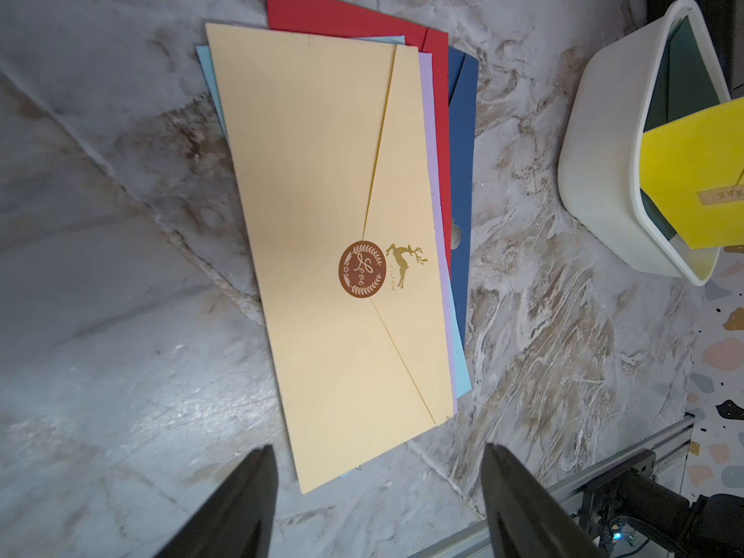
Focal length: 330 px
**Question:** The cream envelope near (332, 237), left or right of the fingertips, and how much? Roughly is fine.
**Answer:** left 3 cm

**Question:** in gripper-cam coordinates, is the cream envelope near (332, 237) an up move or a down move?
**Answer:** up

